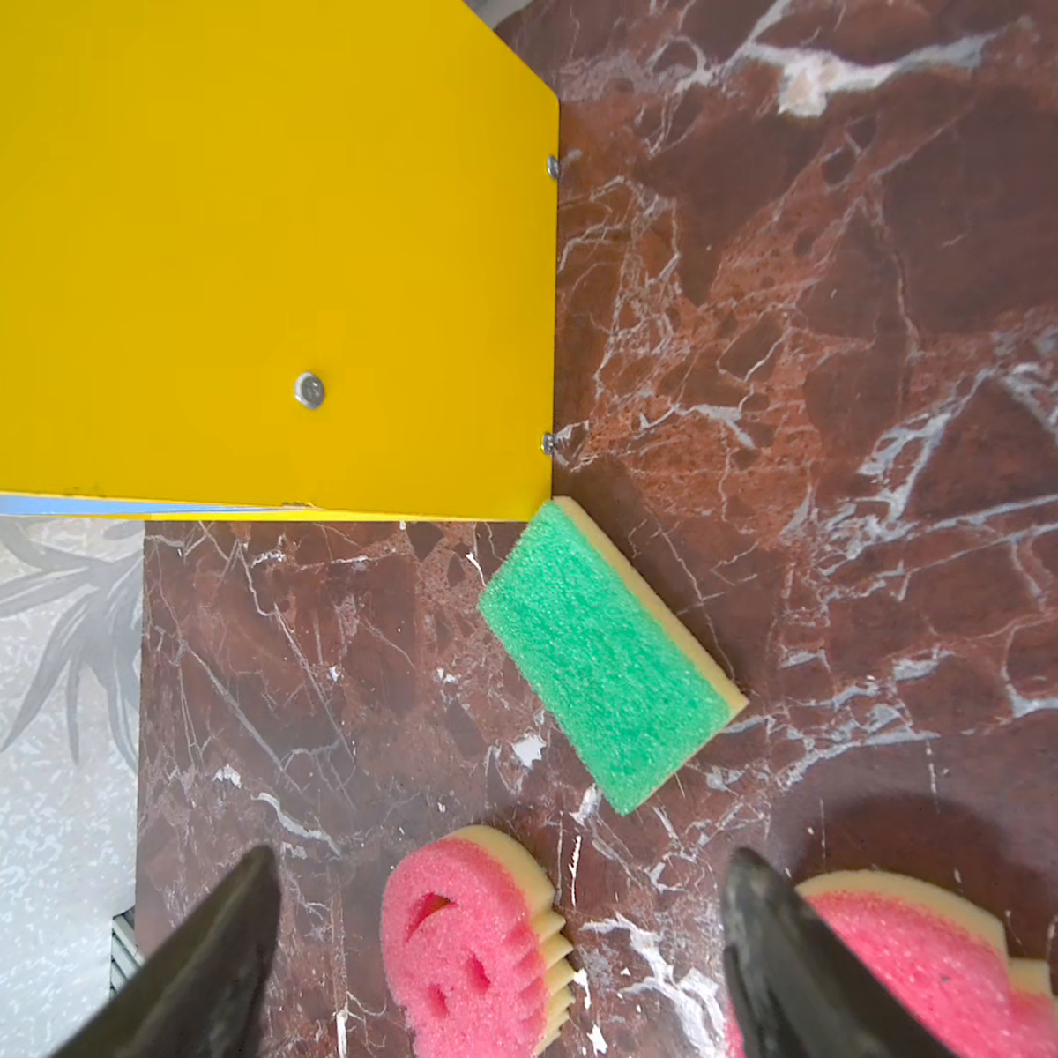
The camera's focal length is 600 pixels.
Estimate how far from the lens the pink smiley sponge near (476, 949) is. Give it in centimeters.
27.9cm.

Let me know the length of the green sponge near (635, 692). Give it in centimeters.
11.3cm.

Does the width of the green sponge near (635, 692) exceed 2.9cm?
Yes.

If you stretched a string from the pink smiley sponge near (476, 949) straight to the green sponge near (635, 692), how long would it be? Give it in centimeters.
14.1cm.

